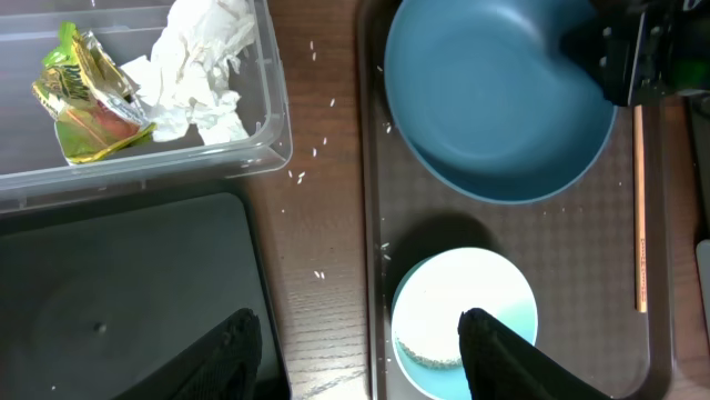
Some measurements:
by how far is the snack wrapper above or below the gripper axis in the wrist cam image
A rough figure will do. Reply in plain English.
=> Viewed through the wrist-mounted camera, the snack wrapper is displaced vertically from the gripper's boresight by 0.03 m up.
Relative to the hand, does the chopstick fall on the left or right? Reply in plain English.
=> To grasp the chopstick, the jaws have to slide right.
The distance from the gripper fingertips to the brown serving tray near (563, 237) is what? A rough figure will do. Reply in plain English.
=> The distance from the fingertips to the brown serving tray is 0.32 m.
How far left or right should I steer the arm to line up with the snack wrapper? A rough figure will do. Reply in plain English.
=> The left-right offset of the snack wrapper with respect to the end effector is 0.19 m to the left.
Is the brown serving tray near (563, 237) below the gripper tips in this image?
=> No.
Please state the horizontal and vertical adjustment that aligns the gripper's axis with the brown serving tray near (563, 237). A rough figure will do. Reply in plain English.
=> To line the gripper up with the brown serving tray near (563, 237) in its own frame, it should move 0.20 m to the right and 0.11 m down.
